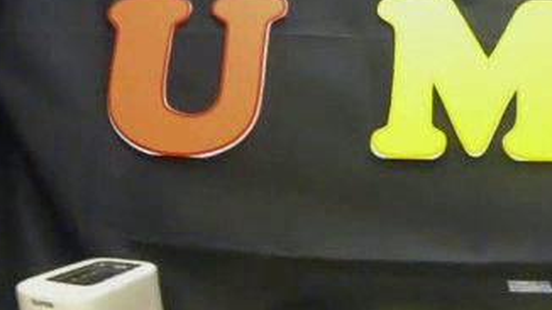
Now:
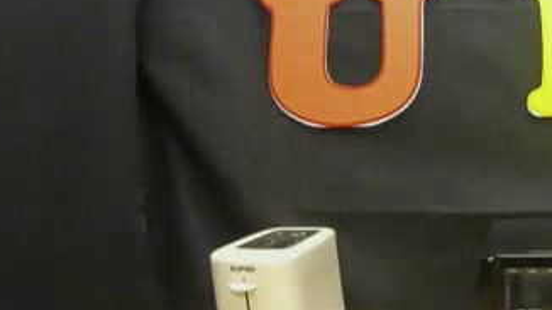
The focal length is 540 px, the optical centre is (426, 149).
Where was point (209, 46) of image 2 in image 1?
[53, 62]
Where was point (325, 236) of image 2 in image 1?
[145, 272]
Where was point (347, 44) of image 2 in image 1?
[188, 68]
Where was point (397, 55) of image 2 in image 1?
[236, 82]
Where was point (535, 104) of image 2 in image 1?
[379, 144]
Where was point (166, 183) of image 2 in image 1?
[10, 202]
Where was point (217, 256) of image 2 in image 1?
[23, 287]
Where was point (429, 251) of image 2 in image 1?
[256, 295]
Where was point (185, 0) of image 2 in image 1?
[36, 12]
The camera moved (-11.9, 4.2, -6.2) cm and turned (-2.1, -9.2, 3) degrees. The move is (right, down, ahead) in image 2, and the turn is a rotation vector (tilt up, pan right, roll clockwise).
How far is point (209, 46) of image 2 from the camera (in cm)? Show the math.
Same point in image 1: (53, 62)
Lens distortion: too large to triangulate
Depth ~ 86.2 cm
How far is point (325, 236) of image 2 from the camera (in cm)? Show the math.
Same point in image 1: (145, 272)
Lens distortion: too large to triangulate
Depth ~ 74.7 cm
